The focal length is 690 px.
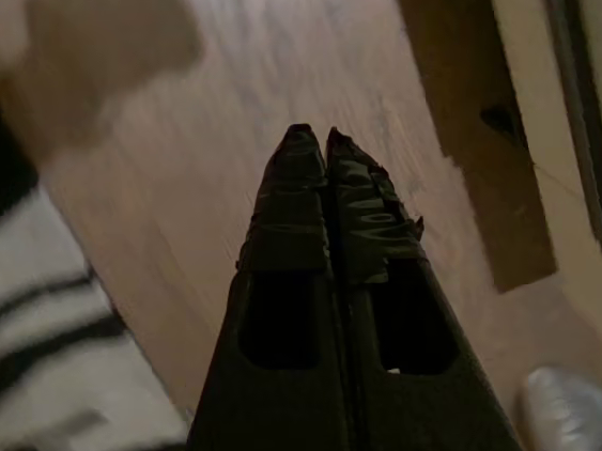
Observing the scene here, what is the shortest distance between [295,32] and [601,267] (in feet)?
1.106

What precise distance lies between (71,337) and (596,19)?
0.615 meters

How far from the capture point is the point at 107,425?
826 mm

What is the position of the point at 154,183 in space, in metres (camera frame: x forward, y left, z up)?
(0.705, 0.152, 0.043)

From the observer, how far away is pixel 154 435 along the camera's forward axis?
0.841 metres

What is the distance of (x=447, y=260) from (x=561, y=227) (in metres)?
0.190

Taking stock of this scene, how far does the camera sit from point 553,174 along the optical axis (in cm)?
57.4

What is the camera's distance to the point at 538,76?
1.696 ft

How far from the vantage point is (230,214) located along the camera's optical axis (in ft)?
2.391

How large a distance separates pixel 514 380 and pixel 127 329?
1.550ft

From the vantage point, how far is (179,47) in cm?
64.7

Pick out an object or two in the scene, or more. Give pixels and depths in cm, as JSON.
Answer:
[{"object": "wooden floor", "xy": [256, 18], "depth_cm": 64.3}]

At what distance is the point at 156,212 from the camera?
71.8 centimetres

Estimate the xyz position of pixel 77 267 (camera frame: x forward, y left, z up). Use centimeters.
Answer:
(73.4, 24.1, -4.6)

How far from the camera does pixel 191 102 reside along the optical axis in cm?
67.2
